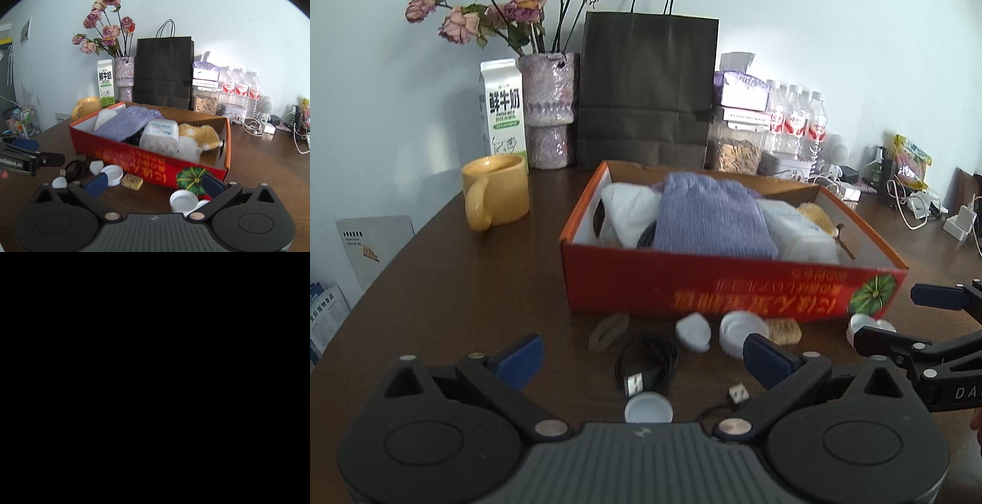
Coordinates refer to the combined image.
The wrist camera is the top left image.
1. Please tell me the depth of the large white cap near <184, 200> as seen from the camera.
Depth: 197 millimetres.
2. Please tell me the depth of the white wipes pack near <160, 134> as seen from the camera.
Depth: 239 millimetres.
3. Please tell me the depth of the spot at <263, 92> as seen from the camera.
Depth: 511 millimetres.
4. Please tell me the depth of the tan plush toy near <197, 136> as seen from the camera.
Depth: 294 millimetres.
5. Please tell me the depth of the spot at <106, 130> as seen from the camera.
Depth: 261 millimetres.
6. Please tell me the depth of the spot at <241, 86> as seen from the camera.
Depth: 517 millimetres.
